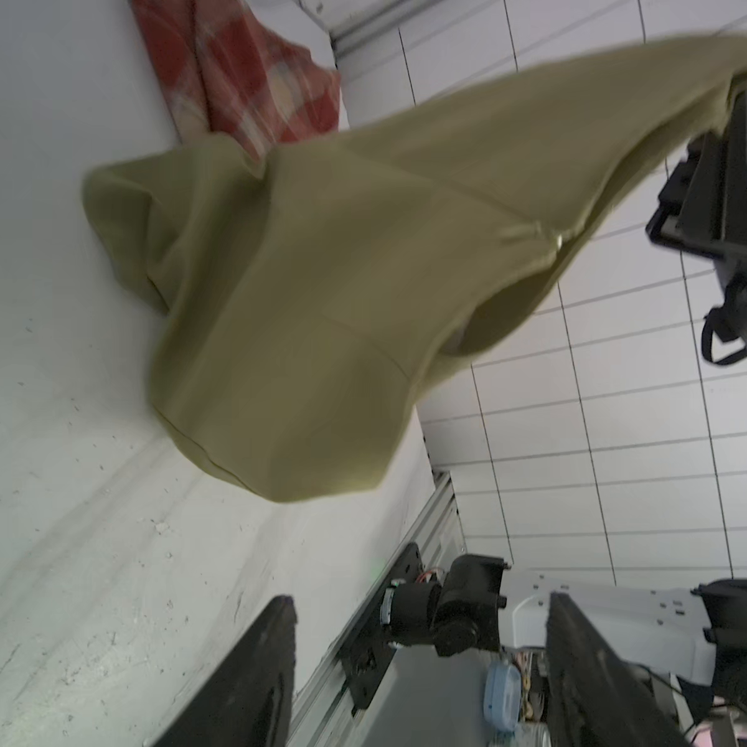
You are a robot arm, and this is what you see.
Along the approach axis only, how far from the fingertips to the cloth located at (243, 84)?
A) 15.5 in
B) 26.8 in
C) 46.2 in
A
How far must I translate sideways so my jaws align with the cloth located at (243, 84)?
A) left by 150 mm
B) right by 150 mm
A
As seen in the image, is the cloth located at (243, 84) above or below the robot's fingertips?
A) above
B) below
A
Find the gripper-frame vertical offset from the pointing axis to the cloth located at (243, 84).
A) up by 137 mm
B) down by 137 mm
A
